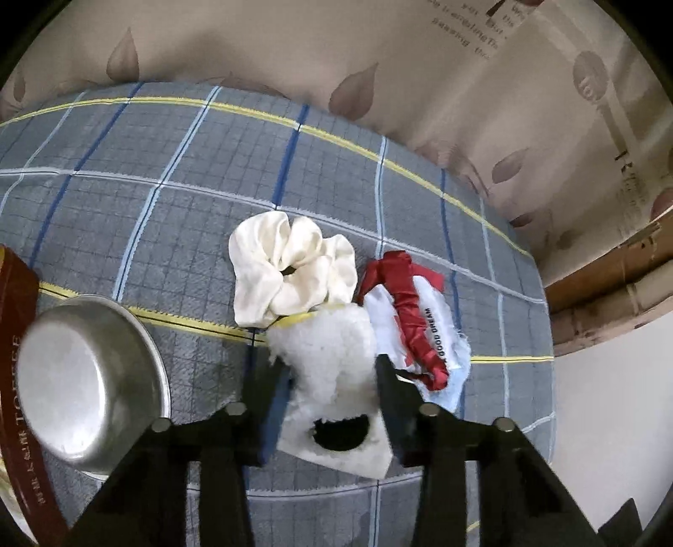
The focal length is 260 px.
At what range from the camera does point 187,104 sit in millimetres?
188

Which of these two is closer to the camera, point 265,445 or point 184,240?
point 265,445

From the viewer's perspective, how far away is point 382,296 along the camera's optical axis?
0.613ft

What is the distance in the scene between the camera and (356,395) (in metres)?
0.115

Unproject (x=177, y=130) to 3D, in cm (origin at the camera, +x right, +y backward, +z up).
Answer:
(-15.2, -18.3, 15.7)

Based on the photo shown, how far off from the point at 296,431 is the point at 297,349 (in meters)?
0.048

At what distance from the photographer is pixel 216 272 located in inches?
6.65

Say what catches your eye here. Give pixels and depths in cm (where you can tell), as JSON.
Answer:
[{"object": "blue checked tablecloth", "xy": [168, 211], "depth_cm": 16.5}, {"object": "dark red box", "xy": [15, 309]}, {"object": "steel bowl", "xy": [84, 379]}, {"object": "red ribbon", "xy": [408, 312], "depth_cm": 18.6}, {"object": "cream scrunchie", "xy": [290, 269], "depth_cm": 16.7}, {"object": "fluffy white slipper", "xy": [332, 375], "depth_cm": 11.6}]

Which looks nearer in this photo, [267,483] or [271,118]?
[267,483]

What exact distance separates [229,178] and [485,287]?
32.8cm

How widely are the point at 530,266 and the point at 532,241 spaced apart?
102 mm

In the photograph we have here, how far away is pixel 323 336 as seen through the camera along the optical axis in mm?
118

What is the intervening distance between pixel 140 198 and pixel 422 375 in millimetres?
256

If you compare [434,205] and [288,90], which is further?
[434,205]

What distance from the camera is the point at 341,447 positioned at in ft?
0.399

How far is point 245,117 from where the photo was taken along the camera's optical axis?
21.3 cm

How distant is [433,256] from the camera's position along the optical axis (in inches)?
10.70

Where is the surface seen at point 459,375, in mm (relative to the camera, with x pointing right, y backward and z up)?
(106, -187, -71)
